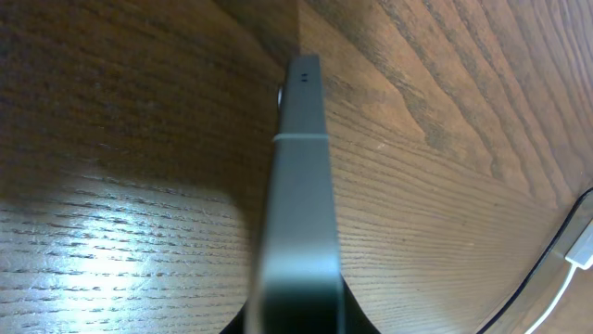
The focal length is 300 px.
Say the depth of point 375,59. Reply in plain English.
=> Relative to the camera, point 375,59 sits at a depth of 107 millimetres.
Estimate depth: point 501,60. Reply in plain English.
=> From the lens, point 501,60 is about 148 millimetres away.
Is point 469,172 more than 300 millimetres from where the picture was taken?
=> no
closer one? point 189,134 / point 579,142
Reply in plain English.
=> Of point 189,134 and point 579,142, nearest the camera position is point 189,134.
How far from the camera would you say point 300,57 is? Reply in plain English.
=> Along the camera's viewing axis, point 300,57 is 90 millimetres out.
